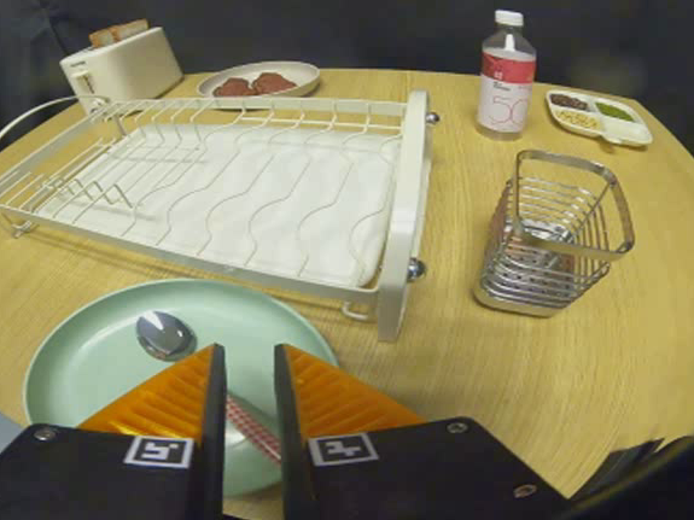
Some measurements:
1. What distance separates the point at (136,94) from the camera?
Approximately 0.536 m.
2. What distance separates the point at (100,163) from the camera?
Approximately 0.440 m.
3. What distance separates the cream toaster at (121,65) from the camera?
Approximately 0.479 m.
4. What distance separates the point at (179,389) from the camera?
Approximately 0.105 m.
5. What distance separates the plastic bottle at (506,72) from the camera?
Approximately 0.362 m.
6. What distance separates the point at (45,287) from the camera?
Approximately 0.307 m.
